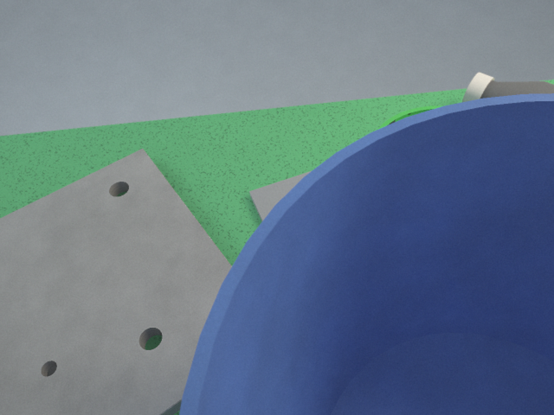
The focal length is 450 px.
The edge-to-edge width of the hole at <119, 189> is 16 millimetres.
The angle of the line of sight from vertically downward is 38°.
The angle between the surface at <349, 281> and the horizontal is 79°.
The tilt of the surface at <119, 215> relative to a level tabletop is 0°.
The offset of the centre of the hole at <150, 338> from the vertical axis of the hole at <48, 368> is 63 millimetres.
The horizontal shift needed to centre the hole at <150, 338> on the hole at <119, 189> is 135 millimetres.
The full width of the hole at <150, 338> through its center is 15 millimetres.
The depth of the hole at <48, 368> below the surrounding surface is 8 millimetres.
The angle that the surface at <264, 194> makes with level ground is 0°.
